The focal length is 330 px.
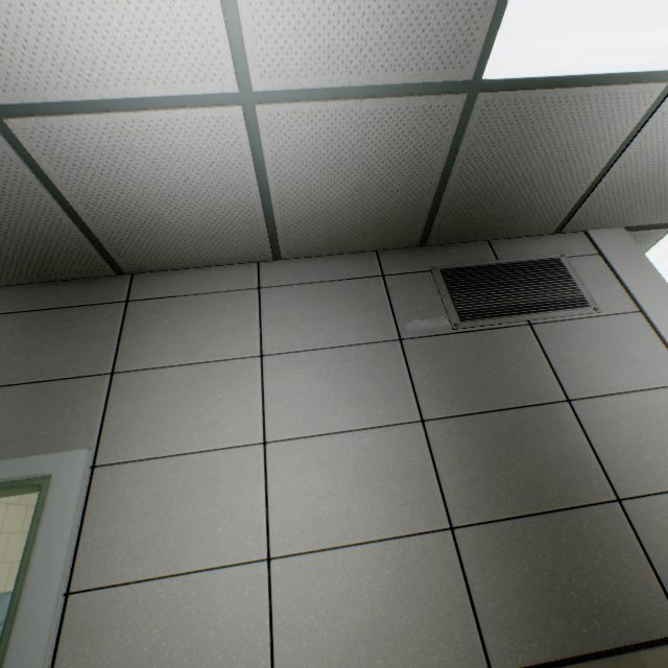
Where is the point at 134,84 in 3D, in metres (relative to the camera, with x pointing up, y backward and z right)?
(0.97, -1.30, -0.78)

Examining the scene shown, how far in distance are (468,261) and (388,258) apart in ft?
1.79

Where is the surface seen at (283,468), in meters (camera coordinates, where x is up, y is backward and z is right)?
(-0.65, -1.61, -0.24)

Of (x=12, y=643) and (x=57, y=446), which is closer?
(x=12, y=643)

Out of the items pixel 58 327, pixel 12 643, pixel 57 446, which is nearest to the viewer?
pixel 12 643

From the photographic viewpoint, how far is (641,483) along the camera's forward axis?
1603 millimetres

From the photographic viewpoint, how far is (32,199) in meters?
1.65

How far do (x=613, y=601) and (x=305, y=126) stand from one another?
242cm

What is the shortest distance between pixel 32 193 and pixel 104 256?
0.46 meters

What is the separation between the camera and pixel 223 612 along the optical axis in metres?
1.34

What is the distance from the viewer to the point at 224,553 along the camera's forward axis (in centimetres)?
144

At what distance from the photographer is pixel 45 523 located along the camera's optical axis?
4.77 feet

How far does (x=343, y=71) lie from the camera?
4.47ft

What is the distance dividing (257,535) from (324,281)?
4.76 feet

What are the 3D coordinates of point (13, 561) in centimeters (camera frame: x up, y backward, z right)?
(-226, -332, -319)

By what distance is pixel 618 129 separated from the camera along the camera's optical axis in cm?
177

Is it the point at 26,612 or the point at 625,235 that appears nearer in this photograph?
the point at 26,612

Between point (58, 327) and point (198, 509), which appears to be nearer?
point (198, 509)

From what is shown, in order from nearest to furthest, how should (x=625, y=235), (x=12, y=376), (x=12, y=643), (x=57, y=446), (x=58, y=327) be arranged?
(x=12, y=643)
(x=57, y=446)
(x=12, y=376)
(x=58, y=327)
(x=625, y=235)

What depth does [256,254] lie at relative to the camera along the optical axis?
7.12 ft

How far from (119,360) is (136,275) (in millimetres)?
623

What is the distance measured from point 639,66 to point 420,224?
116cm

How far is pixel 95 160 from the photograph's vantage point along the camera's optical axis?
5.00 ft
